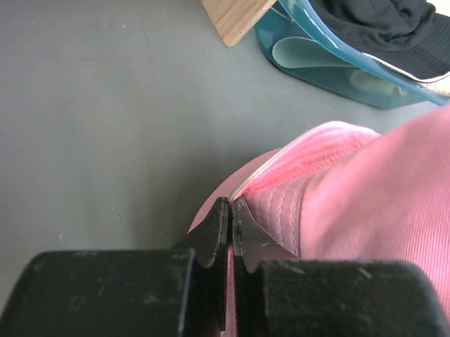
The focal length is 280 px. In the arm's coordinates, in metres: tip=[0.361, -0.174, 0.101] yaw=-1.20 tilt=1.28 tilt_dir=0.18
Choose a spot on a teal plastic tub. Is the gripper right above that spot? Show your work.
Teal plastic tub: at (296, 41)
Where the gripper would land: (174, 224)
Offset right in the image: about 0.100 m
Offset up in the image: about 0.195 m
Image right, in the arm's axes = (cos(yaw), sin(yaw)) = (cos(-1.20), sin(-1.20)) = (0.362, -0.932)
Image up, in the arm's axes = (-sin(yaw), cos(yaw)) = (0.932, 0.362)
Move = offset right * image right + offset up * image up = 0.100 * (0.362, -0.932) + 0.195 * (0.932, 0.362) = (0.218, -0.023) m
Target = tip + move = (0.361, -0.174) + (0.218, -0.023) = (0.579, -0.197) m
Length of the move = sqrt(0.218^2 + (-0.023)^2) = 0.219 m
Lined up (within 0.02 m)? 0.219 >= 0.02, so no
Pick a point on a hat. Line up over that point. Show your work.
Hat: at (403, 34)
Where the gripper would land: (174, 224)
Offset right in the image: about 0.260 m
Offset up in the image: about 0.256 m
Image right, in the arm's axes = (cos(yaw), sin(yaw)) = (cos(-1.20), sin(-1.20)) = (0.362, -0.932)
Image up, in the arm's axes = (-sin(yaw), cos(yaw)) = (0.932, 0.362)
Move = offset right * image right + offset up * image up = 0.260 * (0.362, -0.932) + 0.256 * (0.932, 0.362) = (0.333, -0.150) m
Target = tip + move = (0.361, -0.174) + (0.333, -0.150) = (0.694, -0.324) m
Length of the move = sqrt(0.333^2 + (-0.150)^2) = 0.365 m
Already lined up (within 0.02 m)? 0.365 >= 0.02, so no
